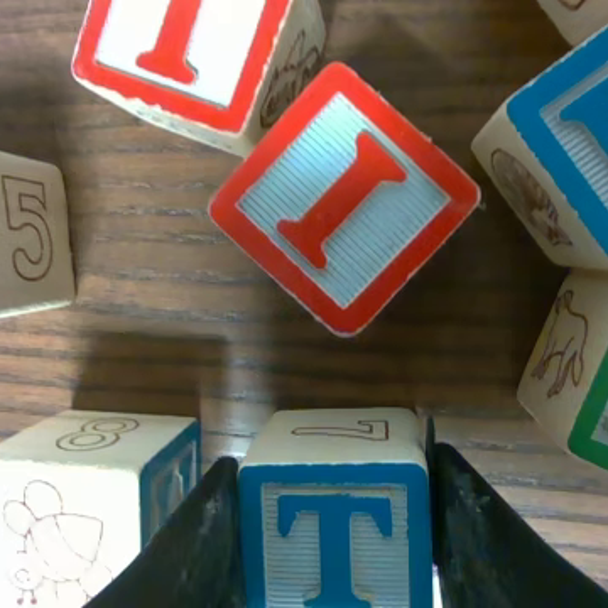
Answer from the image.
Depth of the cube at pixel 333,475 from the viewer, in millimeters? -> 77 mm
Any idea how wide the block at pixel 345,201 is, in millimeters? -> 30 mm
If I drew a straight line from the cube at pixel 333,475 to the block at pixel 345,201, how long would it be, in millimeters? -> 39 mm
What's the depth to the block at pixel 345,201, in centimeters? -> 8.1 cm
